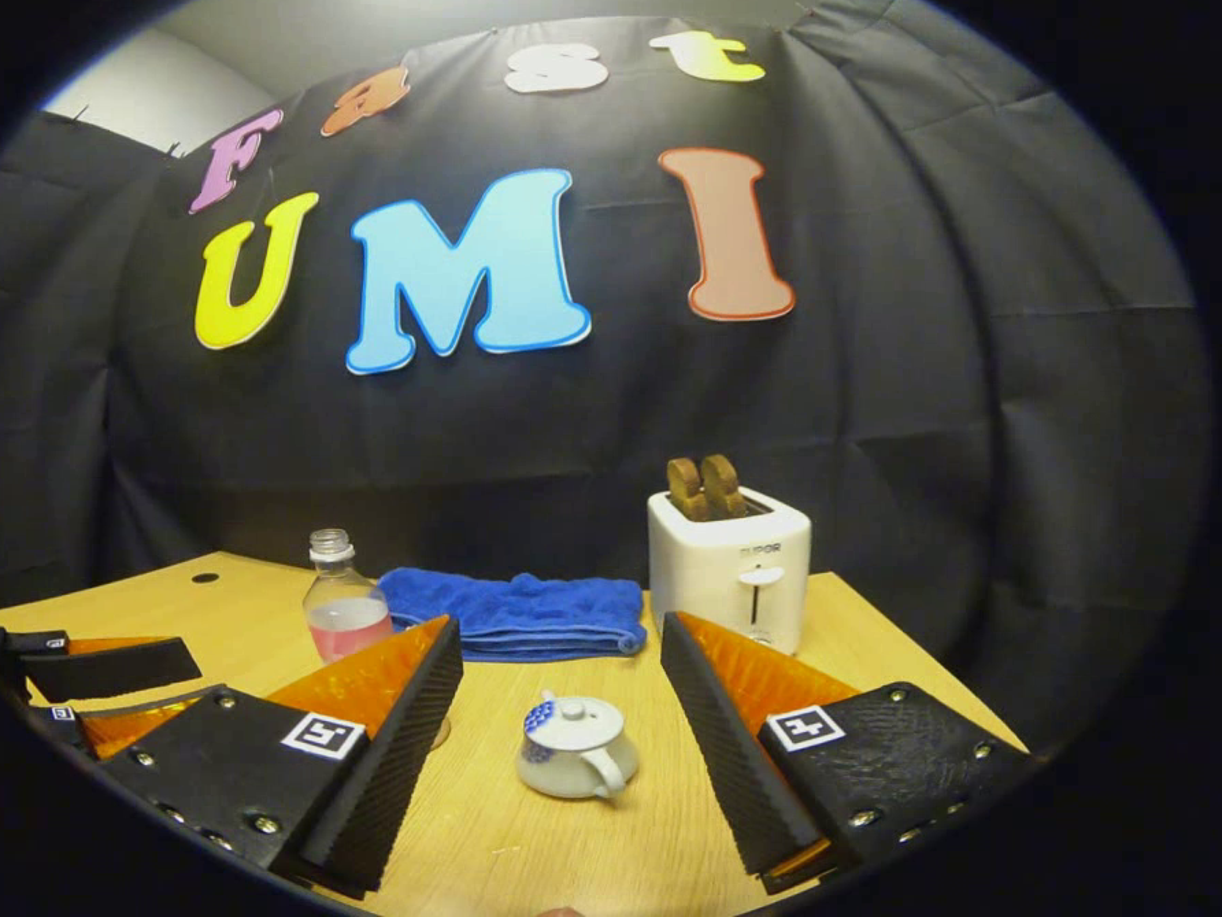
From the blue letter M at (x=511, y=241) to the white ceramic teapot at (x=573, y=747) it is 24.3 inches.
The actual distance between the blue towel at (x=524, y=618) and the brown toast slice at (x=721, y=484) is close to 10.2 inches.
